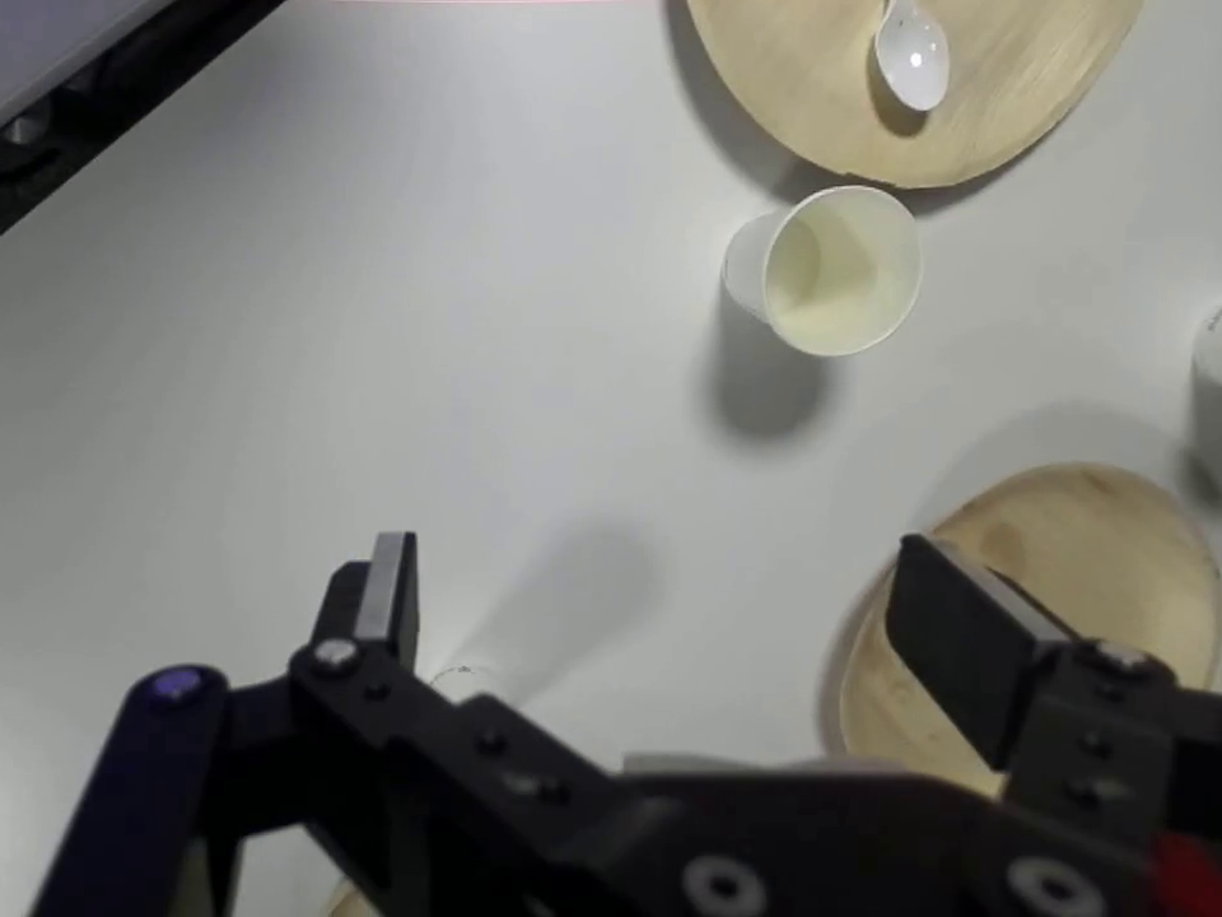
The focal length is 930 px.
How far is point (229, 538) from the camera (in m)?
0.52
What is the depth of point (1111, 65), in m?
0.50
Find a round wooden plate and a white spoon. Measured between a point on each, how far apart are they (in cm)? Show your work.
Round wooden plate: at (1077, 535), depth ≈ 57.3 cm
White spoon: at (912, 57), depth ≈ 47.9 cm
Gap in the image plane ≈ 29.1 cm
Depth gap = 57.3 - 47.9 = 9.4 cm
Straight-line distance = sqrt(gap in the image plane^2 + depth gap^2) = sqrt(29.1^2 + 9.4^2) = 30.6 cm
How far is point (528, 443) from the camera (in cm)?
52.5
